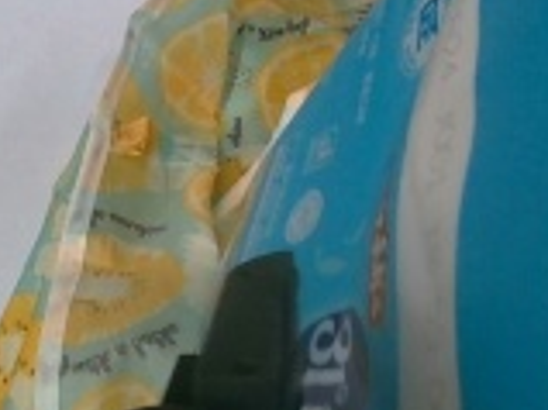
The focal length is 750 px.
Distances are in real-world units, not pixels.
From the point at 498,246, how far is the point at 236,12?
0.219 metres

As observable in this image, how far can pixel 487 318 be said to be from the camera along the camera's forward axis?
0.232 ft

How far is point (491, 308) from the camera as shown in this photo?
0.232 feet

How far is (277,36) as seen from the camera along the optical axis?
288 millimetres

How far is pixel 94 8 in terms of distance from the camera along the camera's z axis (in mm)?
368

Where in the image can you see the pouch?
[439, 253]

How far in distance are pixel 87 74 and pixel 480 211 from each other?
0.305 m

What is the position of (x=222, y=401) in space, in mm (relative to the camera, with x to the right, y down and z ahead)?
(-5, 20, 75)

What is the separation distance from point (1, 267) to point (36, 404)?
13.2cm

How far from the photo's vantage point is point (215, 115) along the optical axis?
0.263 meters

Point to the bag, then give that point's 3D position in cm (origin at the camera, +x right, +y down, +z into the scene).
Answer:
(146, 201), at (-4.0, -0.1, 24.0)

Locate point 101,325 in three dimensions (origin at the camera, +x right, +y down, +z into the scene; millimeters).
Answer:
(-48, 34, 212)

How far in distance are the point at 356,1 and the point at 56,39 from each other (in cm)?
15.3

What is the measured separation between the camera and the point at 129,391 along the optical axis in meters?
0.207

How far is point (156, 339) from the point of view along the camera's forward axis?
21.8cm

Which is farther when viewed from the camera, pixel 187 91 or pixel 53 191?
pixel 53 191

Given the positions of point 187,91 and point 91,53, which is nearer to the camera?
point 187,91

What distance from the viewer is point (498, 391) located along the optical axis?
68 millimetres
